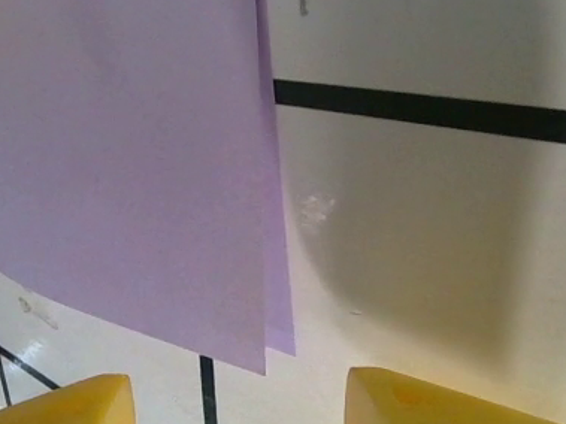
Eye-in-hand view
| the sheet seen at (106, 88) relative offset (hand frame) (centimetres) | left 3 / up 4 / forward 5 |
